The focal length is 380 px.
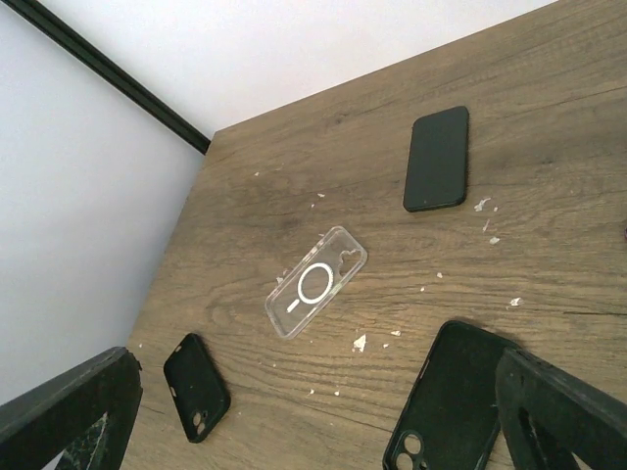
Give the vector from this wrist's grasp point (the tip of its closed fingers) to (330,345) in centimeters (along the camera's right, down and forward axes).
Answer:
(2.0, 9.2, 34.3)

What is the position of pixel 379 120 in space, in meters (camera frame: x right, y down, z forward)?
(0.102, -0.170, 0.570)

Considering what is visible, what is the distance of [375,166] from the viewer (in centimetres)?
52.8

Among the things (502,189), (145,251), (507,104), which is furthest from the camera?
(145,251)

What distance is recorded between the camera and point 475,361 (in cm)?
33.3

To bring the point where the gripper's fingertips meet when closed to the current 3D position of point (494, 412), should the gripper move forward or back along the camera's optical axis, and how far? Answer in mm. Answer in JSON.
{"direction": "forward", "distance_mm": 212}

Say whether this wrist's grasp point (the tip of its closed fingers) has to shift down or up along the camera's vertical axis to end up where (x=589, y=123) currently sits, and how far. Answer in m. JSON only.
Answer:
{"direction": "up", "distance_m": 0.145}

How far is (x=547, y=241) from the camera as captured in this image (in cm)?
35.0

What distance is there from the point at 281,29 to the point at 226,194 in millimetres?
304

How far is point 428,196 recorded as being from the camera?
44.2cm

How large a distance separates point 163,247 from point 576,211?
30.20 inches

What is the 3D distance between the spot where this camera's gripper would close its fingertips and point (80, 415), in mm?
51

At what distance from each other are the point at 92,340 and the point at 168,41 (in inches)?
22.66

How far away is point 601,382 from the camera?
0.281m

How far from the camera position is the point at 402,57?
0.603m

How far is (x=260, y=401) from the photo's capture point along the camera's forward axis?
1.511 feet

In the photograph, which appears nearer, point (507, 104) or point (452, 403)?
point (452, 403)

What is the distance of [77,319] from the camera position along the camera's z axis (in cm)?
70.8

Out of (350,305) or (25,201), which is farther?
(25,201)

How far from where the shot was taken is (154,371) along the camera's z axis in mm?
614

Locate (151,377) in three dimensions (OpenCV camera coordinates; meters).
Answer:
(-0.258, 0.229, 0.611)

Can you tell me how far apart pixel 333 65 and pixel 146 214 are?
499mm

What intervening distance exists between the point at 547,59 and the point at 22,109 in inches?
31.95

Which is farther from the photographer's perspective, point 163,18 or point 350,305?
point 163,18

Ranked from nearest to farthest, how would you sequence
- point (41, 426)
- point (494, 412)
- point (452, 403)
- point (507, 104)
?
point (41, 426)
point (494, 412)
point (452, 403)
point (507, 104)

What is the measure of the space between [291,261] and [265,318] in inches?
3.37

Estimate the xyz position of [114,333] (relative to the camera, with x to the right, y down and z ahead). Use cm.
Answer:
(-39.4, 19.7, 75.7)
